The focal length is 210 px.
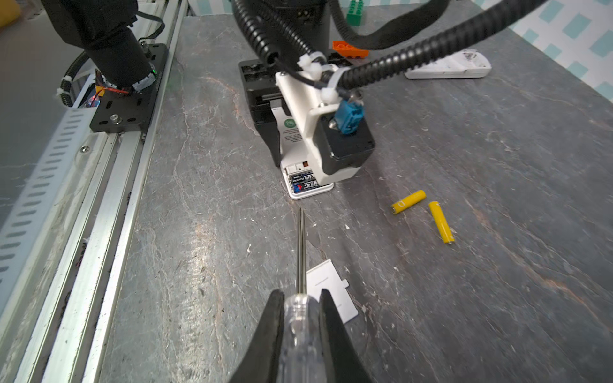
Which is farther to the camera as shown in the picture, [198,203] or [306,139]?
[198,203]

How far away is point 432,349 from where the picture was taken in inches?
6.97

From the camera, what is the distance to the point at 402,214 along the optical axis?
0.238 m

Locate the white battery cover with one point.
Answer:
[334, 284]

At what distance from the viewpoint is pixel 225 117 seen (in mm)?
310

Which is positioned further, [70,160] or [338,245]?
[70,160]

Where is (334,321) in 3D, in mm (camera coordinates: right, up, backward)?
(11, -43, -71)

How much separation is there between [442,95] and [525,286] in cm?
26.7

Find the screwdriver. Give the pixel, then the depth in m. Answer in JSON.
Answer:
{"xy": [300, 334], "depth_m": 0.070}

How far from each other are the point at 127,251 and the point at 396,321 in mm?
260

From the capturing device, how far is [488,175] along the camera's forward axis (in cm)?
26.9

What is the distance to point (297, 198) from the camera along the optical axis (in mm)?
244

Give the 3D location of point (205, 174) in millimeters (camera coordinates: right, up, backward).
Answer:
(-115, 10, -259)

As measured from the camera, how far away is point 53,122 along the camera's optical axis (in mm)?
294

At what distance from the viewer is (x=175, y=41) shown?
0.413 metres

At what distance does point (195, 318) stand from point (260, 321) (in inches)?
5.88

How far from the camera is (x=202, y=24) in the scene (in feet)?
1.482

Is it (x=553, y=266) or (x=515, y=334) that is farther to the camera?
(x=553, y=266)

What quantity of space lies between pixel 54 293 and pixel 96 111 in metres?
0.221
